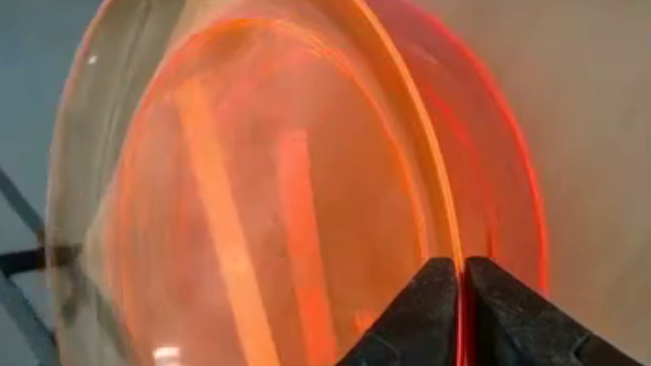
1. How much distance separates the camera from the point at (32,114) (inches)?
83.3
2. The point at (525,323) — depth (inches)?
2.9
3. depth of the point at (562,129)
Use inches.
5.6
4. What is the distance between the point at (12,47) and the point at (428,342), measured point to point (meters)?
2.416
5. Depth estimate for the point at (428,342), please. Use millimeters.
70
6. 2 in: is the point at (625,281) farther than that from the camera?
Yep.
